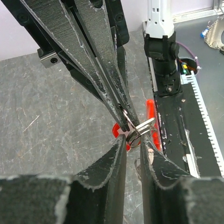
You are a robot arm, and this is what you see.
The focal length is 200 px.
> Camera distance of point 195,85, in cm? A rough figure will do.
Around 56 cm.
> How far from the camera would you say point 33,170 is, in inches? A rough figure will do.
Approximately 22 in.
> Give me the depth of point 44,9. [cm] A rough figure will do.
Roughly 11 cm from the viewpoint.
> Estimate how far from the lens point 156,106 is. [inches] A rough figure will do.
Roughly 22 in from the viewpoint.
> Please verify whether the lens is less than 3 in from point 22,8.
No
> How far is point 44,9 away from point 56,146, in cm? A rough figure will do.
50 cm or so.
